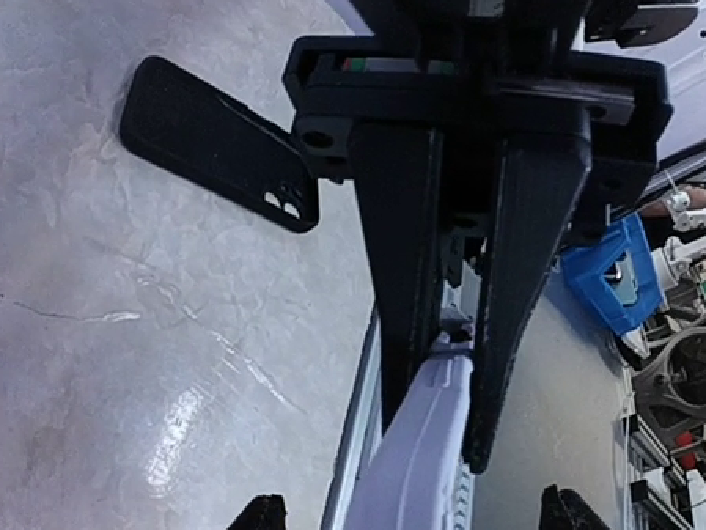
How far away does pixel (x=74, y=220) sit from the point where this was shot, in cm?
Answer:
around 25.0 cm
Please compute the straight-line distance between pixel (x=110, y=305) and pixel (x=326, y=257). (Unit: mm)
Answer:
around 174 mm
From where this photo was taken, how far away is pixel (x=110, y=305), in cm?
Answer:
around 24.9 cm
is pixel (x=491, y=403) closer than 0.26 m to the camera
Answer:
yes
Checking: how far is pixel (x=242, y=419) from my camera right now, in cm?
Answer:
around 28.1 cm
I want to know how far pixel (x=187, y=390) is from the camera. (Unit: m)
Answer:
around 0.262 m
